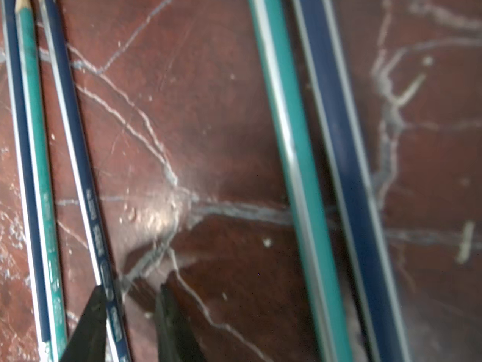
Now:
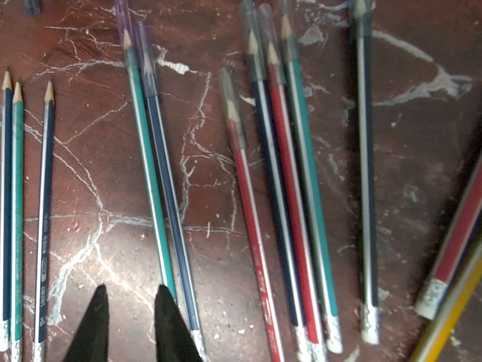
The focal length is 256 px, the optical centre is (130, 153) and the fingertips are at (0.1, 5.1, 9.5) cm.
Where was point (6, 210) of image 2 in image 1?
[27, 186]
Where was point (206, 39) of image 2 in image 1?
out of view
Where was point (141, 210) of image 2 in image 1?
[261, 189]
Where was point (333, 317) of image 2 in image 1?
out of view
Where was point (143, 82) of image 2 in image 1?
out of view
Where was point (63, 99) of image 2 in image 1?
out of view
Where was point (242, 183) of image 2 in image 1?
out of view
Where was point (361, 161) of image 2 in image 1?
out of view
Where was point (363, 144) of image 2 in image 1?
out of view
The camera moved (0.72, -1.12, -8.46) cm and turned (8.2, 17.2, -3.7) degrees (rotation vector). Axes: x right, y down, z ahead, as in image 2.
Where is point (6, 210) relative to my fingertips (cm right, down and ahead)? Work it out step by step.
Same point in image 1: (27, 186)
Lens distortion: small
With the camera's turn undone = (27, 186) rotated by (-8.2, -17.2, 3.7) degrees = (-88, 224)
Shift in x = -88 - 6 = -94 px
Pixels from centre = -88 - 130 = -218 px
Depth = (focal length · move right - pixels from centre · move ahead) / shift = (256 · 0.72 - (-218) · (-8.46)) / (-94) = (184.32 - 1844.28) / (-94) = -1659.96 / (-94) = 17.7 cm
Right of the camera ≈ -8.6 cm
Down from the camera ≈ 3.7 cm
From the fingertips = (right, down, depth) - fingertips = (-8.6, 3.7, 17.7) - (0.1, 5.1, 9.5) = (-8.7, -1.4, 8.2) cm
Between the fingers? no
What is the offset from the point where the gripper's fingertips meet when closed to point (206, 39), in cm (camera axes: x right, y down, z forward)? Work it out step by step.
Same point in image 1: out of view, so can't triangulate
Estimated depth ≈ 16.5 cm
Right of the camera ≈ 4.9 cm
Down from the camera ≈ -6.8 cm
From the fingertips = (right, down, depth) - fingertips = (4.9, -6.8, 16.5) - (0.1, 5.1, 9.5) = (4.8, -11.9, 7.0) cm
Between the fingers? no
